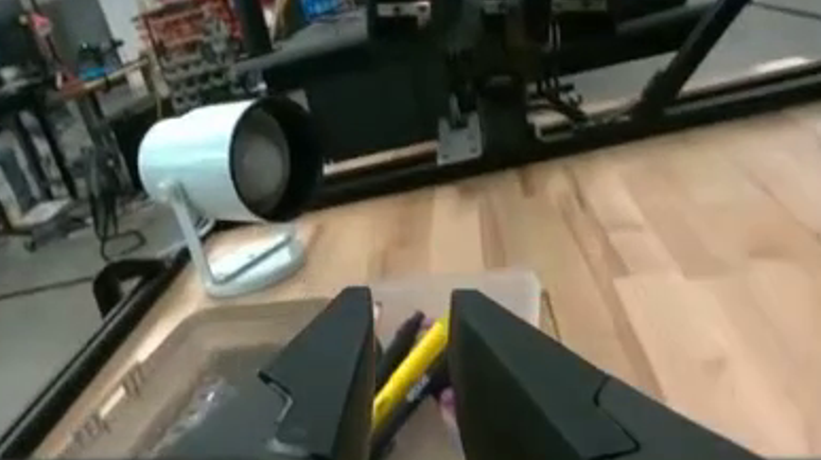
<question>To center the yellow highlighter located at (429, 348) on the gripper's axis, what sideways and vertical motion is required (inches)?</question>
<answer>right 1.3 in / down 6.0 in</answer>
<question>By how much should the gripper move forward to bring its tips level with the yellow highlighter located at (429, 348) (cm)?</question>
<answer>approx. 23.0 cm</answer>
